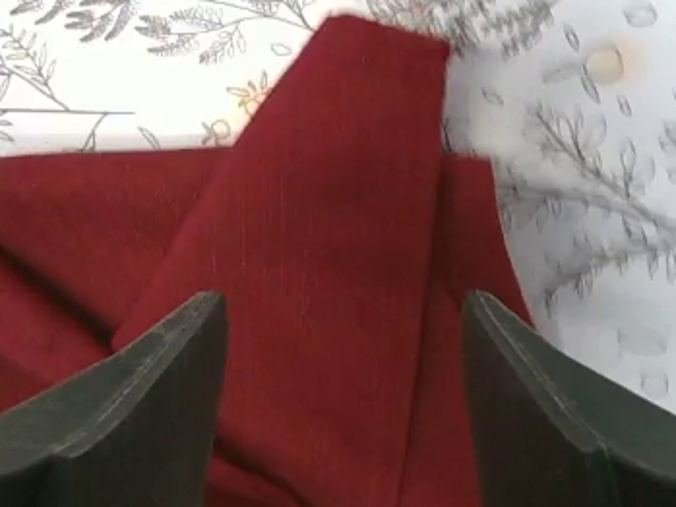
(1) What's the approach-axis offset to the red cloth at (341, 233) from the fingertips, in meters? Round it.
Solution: 0.05
